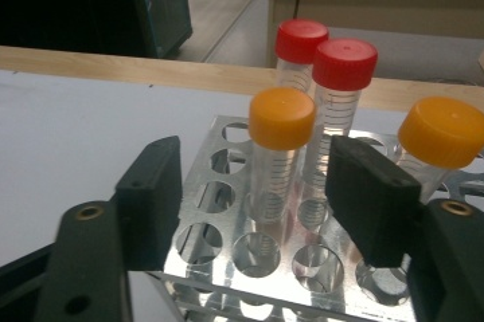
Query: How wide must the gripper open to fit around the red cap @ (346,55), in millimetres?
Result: 20 millimetres
